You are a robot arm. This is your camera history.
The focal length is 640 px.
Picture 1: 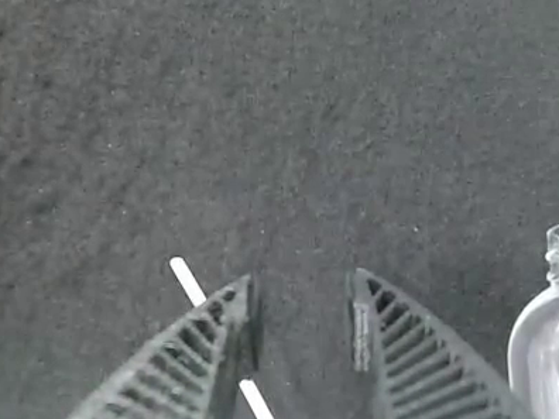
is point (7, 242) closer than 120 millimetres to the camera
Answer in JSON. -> {"answer": false}
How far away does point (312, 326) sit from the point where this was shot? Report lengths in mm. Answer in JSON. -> {"answer_mm": 171}
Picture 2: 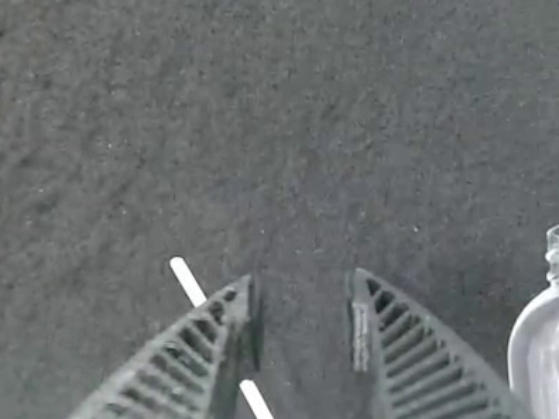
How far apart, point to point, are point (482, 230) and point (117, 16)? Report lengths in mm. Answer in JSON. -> {"answer_mm": 128}
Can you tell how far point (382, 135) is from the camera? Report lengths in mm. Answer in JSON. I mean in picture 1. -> {"answer_mm": 187}
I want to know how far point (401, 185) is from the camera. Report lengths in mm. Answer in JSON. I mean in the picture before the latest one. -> {"answer_mm": 182}
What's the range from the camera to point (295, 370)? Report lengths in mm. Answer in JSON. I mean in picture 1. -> {"answer_mm": 167}
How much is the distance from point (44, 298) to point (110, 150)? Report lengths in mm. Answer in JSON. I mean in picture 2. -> {"answer_mm": 45}
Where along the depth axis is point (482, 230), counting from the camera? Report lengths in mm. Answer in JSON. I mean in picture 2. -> {"answer_mm": 177}
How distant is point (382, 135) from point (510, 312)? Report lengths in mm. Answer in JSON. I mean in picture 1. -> {"answer_mm": 62}
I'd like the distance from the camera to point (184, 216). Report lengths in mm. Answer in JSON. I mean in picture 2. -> {"answer_mm": 182}
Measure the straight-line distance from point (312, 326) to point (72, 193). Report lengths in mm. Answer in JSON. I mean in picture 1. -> {"answer_mm": 77}
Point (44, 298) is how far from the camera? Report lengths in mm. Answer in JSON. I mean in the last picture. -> {"answer_mm": 176}
